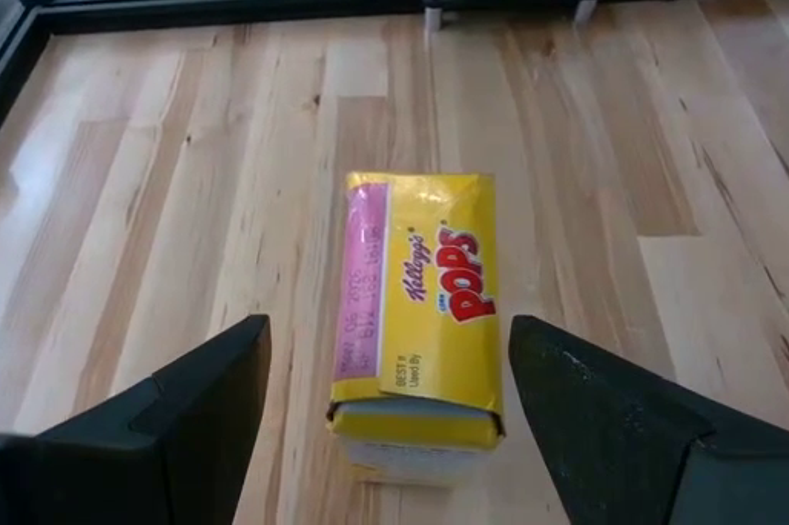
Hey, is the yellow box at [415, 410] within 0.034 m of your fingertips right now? yes
